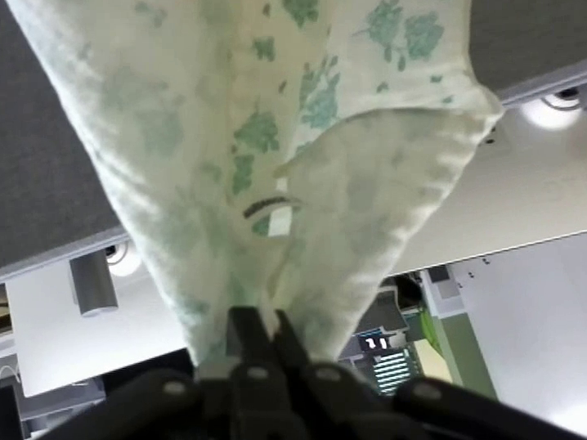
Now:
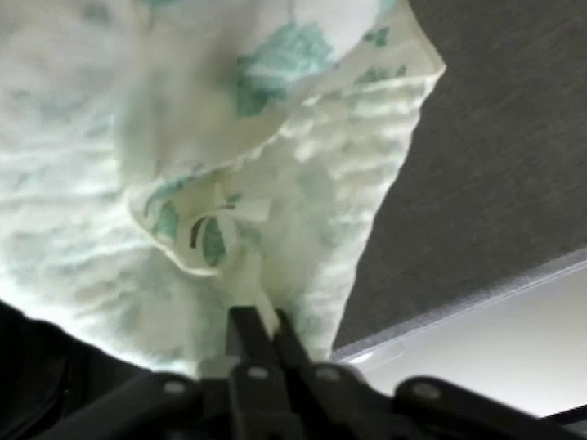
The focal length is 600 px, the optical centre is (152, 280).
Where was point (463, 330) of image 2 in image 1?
hidden
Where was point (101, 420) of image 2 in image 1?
on the gripper
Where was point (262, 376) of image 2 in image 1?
on the gripper
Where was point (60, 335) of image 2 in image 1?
out of view
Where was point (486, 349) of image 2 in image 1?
hidden
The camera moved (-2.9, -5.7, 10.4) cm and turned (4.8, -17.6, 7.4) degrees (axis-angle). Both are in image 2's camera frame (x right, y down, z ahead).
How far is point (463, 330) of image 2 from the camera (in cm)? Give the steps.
In image 1: hidden, so can't triangulate
Estimated depth ≈ 70.6 cm
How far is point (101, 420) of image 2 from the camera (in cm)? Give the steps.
In image 1: it moves with the camera, so can't triangulate
Estimated depth ≈ 10.9 cm
